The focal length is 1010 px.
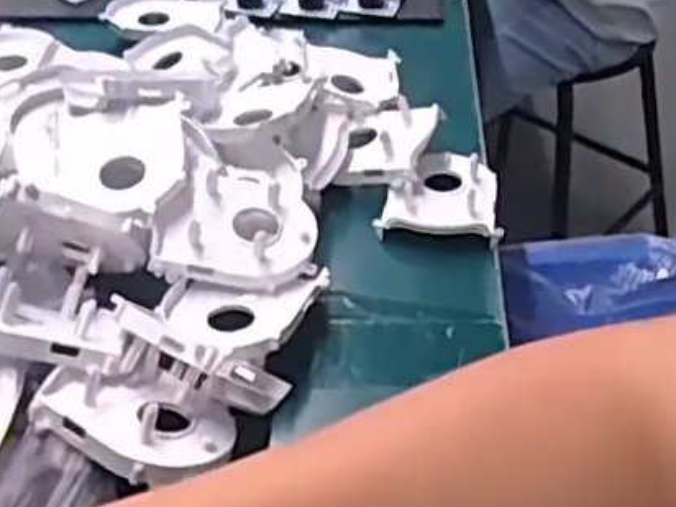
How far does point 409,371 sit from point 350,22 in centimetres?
36.2

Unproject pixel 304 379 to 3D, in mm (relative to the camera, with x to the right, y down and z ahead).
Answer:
(-16, 62, 503)

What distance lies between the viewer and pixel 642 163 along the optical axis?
5.330 ft

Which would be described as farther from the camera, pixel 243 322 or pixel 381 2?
pixel 381 2

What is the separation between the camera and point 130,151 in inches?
21.46

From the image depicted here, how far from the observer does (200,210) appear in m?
0.523

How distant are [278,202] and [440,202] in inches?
3.96

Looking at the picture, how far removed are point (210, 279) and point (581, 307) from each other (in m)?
0.384

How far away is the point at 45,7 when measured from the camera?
2.553ft

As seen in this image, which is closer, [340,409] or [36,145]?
[340,409]

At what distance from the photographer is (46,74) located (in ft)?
2.028

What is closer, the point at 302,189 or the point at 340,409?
the point at 340,409

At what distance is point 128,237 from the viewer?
51.2cm

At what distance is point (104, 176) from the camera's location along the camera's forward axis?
0.531m

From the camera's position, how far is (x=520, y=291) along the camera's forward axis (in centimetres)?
80.1

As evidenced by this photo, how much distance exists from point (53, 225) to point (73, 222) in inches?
0.40

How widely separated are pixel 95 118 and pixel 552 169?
127.5 centimetres

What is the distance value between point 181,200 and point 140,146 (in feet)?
0.155

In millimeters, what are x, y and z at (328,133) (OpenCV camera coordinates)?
(-5, -72, 602)

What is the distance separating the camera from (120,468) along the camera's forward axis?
433mm

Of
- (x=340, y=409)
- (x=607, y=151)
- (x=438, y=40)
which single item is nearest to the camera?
(x=340, y=409)

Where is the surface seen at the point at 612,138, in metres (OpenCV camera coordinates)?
(0.444, -0.185, 1.590)

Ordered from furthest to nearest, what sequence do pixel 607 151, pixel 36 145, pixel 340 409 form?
pixel 607 151, pixel 36 145, pixel 340 409
